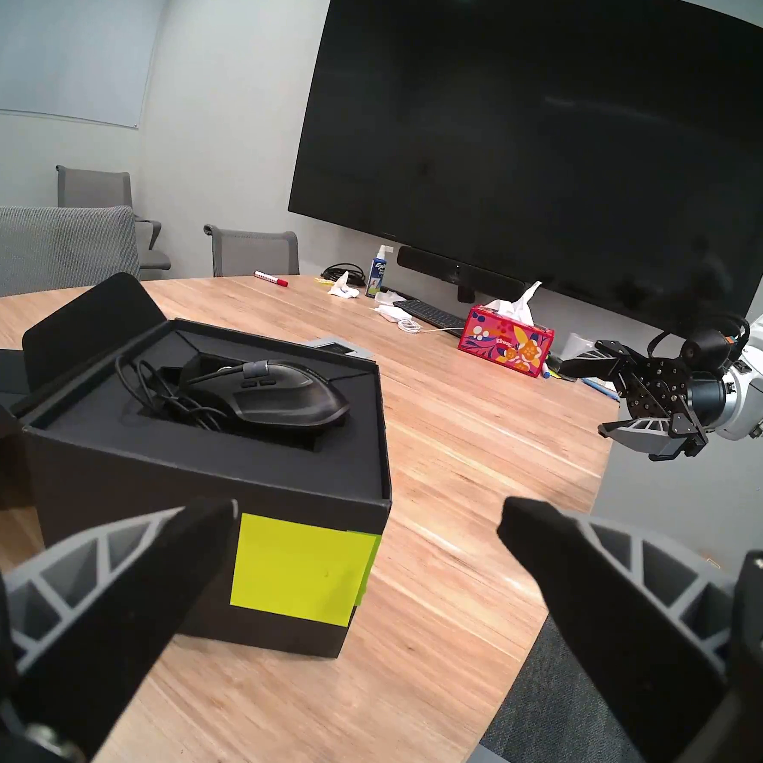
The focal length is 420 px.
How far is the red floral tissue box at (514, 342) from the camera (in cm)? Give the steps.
Real size ≈ 22.6 cm
Opposite edges: (466, 325), (547, 355)
Apparent size = √((547 - 466)² + (355 - 325)²) = 86 px
Distance from the camera = focal length × real size / apparent size = 420 × 22.6 / 86 = 110.4 cm
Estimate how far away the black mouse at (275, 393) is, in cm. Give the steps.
Real size ≈ 11.7 cm
Opposite edges: (184, 380), (349, 405)
Apparent size = √((349 - 184)² + (405 - 380)²) = 167 px
Distance from the camera = focal length × real size / apparent size = 420 × 11.7 / 167 = 29.4 cm
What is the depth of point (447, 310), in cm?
158.6
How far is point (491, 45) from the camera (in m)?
1.159
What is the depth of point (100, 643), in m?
0.060
